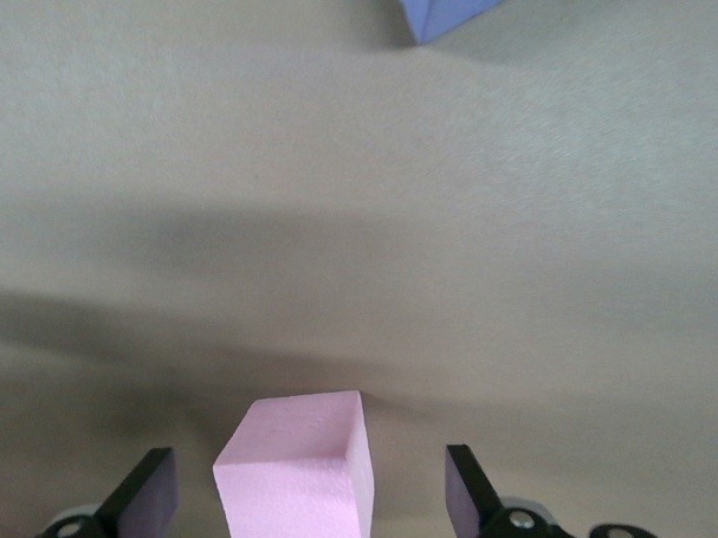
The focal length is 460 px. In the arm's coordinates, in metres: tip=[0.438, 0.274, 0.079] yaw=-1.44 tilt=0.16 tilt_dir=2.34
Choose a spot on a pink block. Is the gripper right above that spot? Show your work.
Pink block: pixel (293, 473)
Where the gripper would land: (339, 367)
Error right in the picture ~ -0.011 m
Error up in the picture ~ -0.019 m
Picture right, in the arm's axes = (cos(yaw), sin(yaw)) = (cos(-1.44), sin(-1.44)) = (0.130, -0.991)
Picture up, in the arm's axes = (-sin(yaw), cos(yaw)) = (0.991, 0.130)
Move = error right * picture right + error up * picture up = -0.011 * (0.130, -0.991) + (-0.019) * (0.991, 0.130) = (-0.020, 0.008) m
Goal = tip + move = (0.438, 0.274) + (-0.020, 0.008) = (0.418, 0.282) m
Distance to move = sqrt((-0.020)**2 + 0.008**2) = 0.022 m
Lined up (within 0.02 m)? 0.022 >= 0.02, so no
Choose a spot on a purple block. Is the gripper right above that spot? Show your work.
Purple block: pixel (432, 18)
Where the gripper would land: (339, 367)
Error right in the picture ~ 0.042 m
Error up in the picture ~ 0.157 m
Picture right, in the arm's axes = (cos(yaw), sin(yaw)) = (cos(-1.44), sin(-1.44)) = (0.130, -0.991)
Picture up, in the arm's axes = (-sin(yaw), cos(yaw)) = (0.991, 0.130)
Move = error right * picture right + error up * picture up = 0.042 * (0.130, -0.991) + 0.157 * (0.991, 0.130) = (0.161, -0.021) m
Goal = tip + move = (0.438, 0.274) + (0.161, -0.021) = (0.599, 0.253) m
Distance to move = sqrt(0.161**2 + (-0.021)**2) = 0.162 m
Lined up (within 0.02 m)? 0.162 >= 0.02, so no
